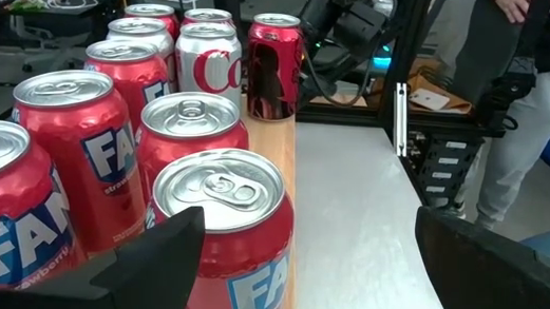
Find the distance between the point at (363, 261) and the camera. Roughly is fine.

46 cm.

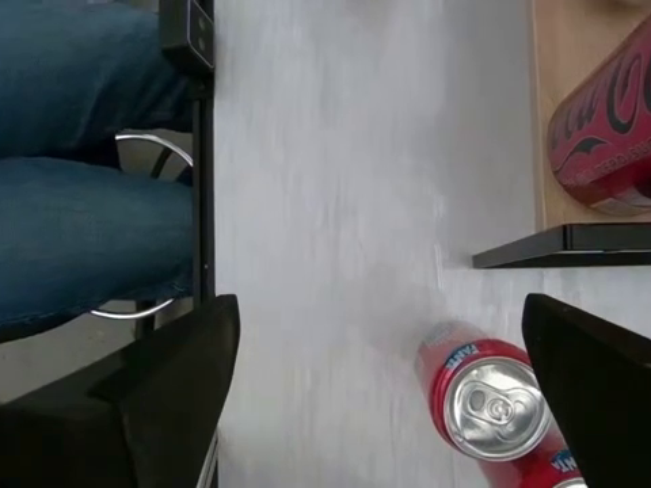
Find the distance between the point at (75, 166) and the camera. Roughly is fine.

53 cm.

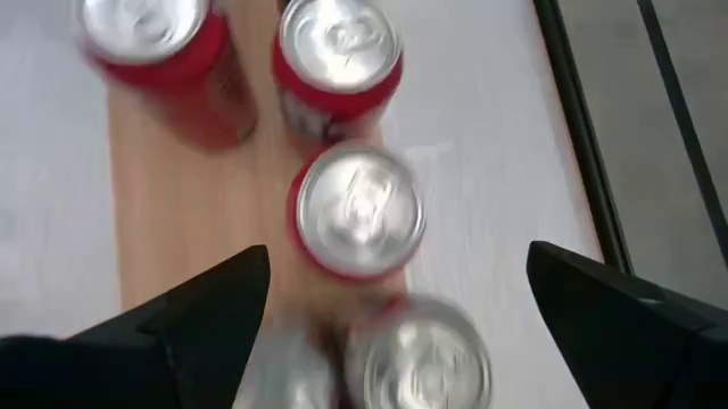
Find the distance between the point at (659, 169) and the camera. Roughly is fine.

146 cm.

